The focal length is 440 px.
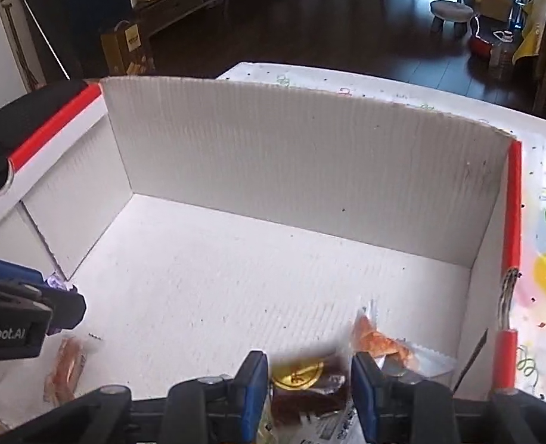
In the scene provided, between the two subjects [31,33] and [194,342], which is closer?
[194,342]

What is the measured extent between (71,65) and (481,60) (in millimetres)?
2124

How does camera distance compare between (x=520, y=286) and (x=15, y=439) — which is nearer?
(x=15, y=439)

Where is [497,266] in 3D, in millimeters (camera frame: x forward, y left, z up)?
(175, -97, -18)

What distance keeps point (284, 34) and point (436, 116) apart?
2478 mm

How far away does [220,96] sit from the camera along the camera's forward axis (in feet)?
0.872

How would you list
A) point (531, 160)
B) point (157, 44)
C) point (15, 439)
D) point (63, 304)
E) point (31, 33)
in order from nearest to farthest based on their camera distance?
point (15, 439)
point (63, 304)
point (531, 160)
point (31, 33)
point (157, 44)

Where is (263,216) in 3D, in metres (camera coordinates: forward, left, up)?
(0.320, 0.007, 0.004)

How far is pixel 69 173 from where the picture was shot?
11.07 inches

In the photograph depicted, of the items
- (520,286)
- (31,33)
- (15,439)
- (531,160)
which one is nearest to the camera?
(15,439)

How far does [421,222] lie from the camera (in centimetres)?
26.6

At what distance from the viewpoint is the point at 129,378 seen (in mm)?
242

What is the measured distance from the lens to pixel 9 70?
1.557m

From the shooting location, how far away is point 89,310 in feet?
0.919

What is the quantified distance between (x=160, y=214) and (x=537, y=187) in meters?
0.311

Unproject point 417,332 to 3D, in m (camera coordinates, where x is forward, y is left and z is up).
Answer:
(0.246, -0.085, -0.065)

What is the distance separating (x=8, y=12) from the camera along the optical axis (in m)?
1.689

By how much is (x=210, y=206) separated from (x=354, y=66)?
198.5 cm

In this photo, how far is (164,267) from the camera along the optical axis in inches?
11.81

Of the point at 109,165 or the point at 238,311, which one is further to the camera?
the point at 109,165

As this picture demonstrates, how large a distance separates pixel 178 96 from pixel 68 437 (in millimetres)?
238

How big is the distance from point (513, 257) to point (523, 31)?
2.230 meters

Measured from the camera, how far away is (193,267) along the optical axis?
298mm
